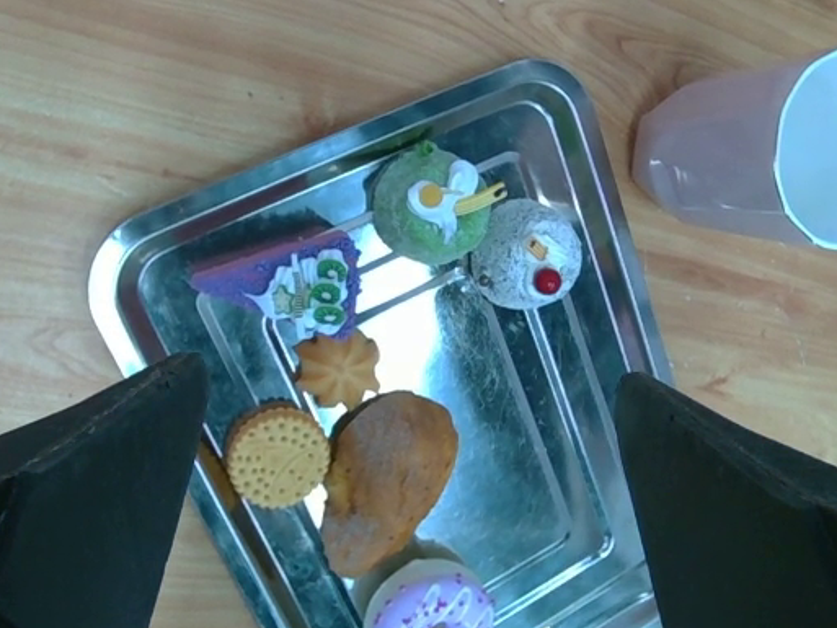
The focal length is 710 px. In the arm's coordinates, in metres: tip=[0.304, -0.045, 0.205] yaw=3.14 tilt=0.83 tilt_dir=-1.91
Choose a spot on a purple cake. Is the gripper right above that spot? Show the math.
Purple cake: at (296, 279)
Going straight down, the gripper lands at: (288, 298)
Offset right in the image ≈ 0.003 m
Offset up in the image ≈ 0.008 m
Image right, in the arm's axes = (cos(yaw), sin(yaw)) = (cos(3.14), sin(3.14)) = (-1.000, 0.002)
Image up, in the arm's axes = (-sin(yaw), cos(yaw)) = (-0.002, -1.000)
Move = offset right × image right + offset up × image up = 0.003 × (-1.000, 0.002) + 0.008 × (-0.002, -1.000) = (-0.003, -0.008) m
New position = tip + move = (0.304, -0.045) + (-0.003, -0.008) = (0.301, -0.053) m
Length of the move = √((-0.003)² + (-0.008)²) = 0.009 m
Lined up (within 0.02 m)? 0.009 < 0.02, so yes
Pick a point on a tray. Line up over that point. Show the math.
Tray: at (522, 369)
Going straight down, the gripper lands at: (288, 298)
Offset right in the image ≈ 0.133 m
Offset up in the image ≈ -0.047 m
Image right, in the arm's axes = (cos(yaw), sin(yaw)) = (cos(3.14), sin(3.14)) = (-1.000, 0.002)
Image up, in the arm's axes = (-sin(yaw), cos(yaw)) = (-0.002, -1.000)
Move = offset right × image right + offset up × image up = 0.133 × (-1.000, 0.002) + (-0.047) × (-0.002, -1.000) = (-0.133, 0.047) m
New position = tip + move = (0.304, -0.045) + (-0.133, 0.047) = (0.171, 0.002) m
Length of the move = √((-0.133)² + 0.047²) = 0.141 m
Lined up before the move (within 0.02 m)? 0.141 ≥ 0.02, so no
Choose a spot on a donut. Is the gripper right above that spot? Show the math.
Donut: at (431, 610)
Going straight down, the gripper lands at: (288, 298)
Offset right in the image ≈ 0.073 m
Offset up in the image ≈ -0.161 m
Image right, in the arm's axes = (cos(yaw), sin(yaw)) = (cos(3.14), sin(3.14)) = (-1.000, 0.002)
Image up, in the arm's axes = (-sin(yaw), cos(yaw)) = (-0.002, -1.000)
Move = offset right × image right + offset up × image up = 0.073 × (-1.000, 0.002) + (-0.161) × (-0.002, -1.000) = (-0.073, 0.161) m
New position = tip + move = (0.304, -0.045) + (-0.073, 0.161) = (0.231, 0.116) m
Length of the move = √((-0.073)² + 0.161²) = 0.177 m
Lined up (within 0.02 m)? 0.177 ≥ 0.02, so no
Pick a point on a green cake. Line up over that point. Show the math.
Green cake: at (431, 198)
Going straight down, the gripper lands at: (288, 298)
Offset right in the image ≈ 0.064 m
Offset up in the image ≈ 0.043 m
Image right, in the arm's axes = (cos(yaw), sin(yaw)) = (cos(3.14), sin(3.14)) = (-1.000, 0.002)
Image up, in the arm's axes = (-sin(yaw), cos(yaw)) = (-0.002, -1.000)
Move = offset right × image right + offset up × image up = 0.064 × (-1.000, 0.002) + 0.043 × (-0.002, -1.000) = (-0.064, -0.043) m
New position = tip + move = (0.304, -0.045) + (-0.064, -0.043) = (0.240, -0.088) m
Length of the move = √((-0.064)² + (-0.043)²) = 0.077 m
Lined up before the move (within 0.02 m)? 0.077 ≥ 0.02, so no
